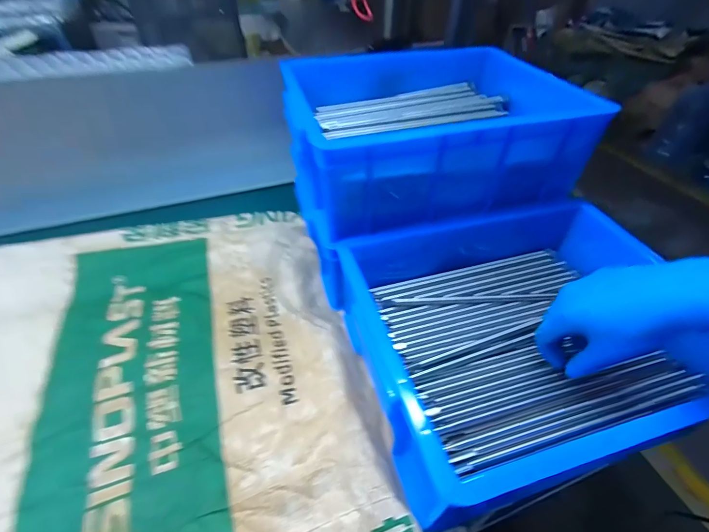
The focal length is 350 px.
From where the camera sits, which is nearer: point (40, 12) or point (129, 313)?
point (129, 313)

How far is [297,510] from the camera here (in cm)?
30.9

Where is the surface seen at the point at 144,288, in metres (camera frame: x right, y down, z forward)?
(-0.298, 0.031, 0.493)

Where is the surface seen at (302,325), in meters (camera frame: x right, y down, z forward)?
(-0.067, 0.075, 0.446)

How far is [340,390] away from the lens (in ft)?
1.19

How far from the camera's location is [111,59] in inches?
28.86

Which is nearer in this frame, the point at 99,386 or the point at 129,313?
the point at 99,386

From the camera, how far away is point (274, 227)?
0.60 m

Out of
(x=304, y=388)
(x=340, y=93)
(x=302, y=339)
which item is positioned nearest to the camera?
(x=304, y=388)

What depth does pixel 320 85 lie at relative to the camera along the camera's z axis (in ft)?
1.61

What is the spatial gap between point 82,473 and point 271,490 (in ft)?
0.61

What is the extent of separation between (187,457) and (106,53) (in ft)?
2.79

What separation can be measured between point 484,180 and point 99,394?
489mm

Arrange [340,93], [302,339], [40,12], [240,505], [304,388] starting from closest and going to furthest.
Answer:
[240,505], [304,388], [302,339], [340,93], [40,12]

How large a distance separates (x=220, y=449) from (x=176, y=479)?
0.154 ft

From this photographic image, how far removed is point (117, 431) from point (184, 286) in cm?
19.7

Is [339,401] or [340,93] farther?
[340,93]

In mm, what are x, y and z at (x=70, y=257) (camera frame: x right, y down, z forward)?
(-418, -12, 511)

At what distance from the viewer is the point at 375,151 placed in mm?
343

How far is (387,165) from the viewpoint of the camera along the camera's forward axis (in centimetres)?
35.6

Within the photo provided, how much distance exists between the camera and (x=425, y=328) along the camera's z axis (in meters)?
0.39

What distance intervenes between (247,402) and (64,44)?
2.02 meters

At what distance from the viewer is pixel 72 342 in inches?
16.25
